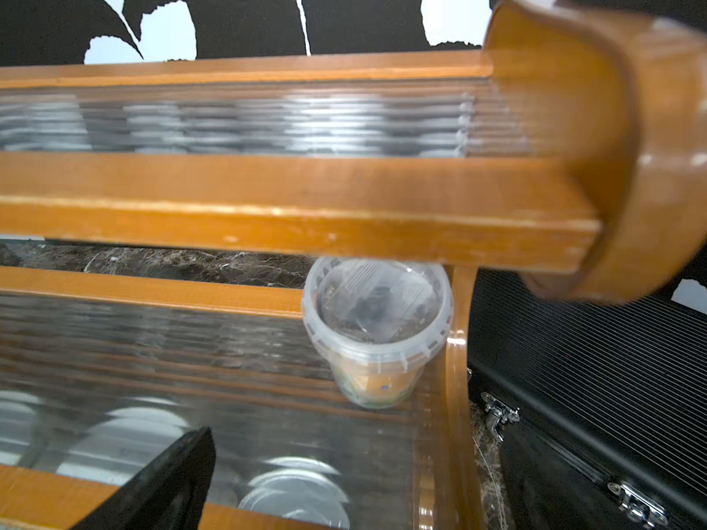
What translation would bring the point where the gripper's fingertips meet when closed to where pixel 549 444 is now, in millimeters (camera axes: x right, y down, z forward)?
(169, 92, 161)

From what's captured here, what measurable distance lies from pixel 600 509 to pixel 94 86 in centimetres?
20.4

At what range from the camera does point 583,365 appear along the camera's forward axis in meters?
0.270

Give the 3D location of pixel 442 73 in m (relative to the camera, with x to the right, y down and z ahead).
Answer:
(0.032, -0.064, 0.107)

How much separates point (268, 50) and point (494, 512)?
1.565 feet

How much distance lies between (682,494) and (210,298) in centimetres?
35.6

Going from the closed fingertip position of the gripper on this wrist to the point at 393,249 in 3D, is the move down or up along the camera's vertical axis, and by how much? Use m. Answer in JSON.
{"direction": "up", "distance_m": 0.055}

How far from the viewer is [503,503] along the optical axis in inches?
9.94

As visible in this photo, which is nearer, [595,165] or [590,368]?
[595,165]

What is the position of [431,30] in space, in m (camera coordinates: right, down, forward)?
(0.078, -0.220, 0.304)

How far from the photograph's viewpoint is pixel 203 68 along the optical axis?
0.401 ft

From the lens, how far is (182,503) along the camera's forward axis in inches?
3.13

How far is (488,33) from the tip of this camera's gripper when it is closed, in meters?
0.140

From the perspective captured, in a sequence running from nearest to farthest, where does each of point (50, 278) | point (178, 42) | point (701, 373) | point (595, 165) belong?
point (595, 165) → point (50, 278) → point (701, 373) → point (178, 42)

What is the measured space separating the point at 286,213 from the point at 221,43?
1.262ft

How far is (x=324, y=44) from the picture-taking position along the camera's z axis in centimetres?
32.3

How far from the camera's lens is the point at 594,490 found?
2.61 inches

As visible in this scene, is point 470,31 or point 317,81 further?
point 470,31

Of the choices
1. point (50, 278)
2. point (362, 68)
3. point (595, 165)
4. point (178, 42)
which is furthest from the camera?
point (178, 42)

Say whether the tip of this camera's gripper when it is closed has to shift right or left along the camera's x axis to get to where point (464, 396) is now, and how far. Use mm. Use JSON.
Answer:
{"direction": "right", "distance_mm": 52}

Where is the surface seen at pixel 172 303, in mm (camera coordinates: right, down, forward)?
(-131, 26, 214)

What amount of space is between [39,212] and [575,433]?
328 mm

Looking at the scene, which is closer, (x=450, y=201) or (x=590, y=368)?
(x=450, y=201)

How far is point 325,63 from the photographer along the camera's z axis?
118mm

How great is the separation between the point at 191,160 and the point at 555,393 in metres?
0.310

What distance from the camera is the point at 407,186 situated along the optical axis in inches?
1.99

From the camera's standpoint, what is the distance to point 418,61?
11.2 cm
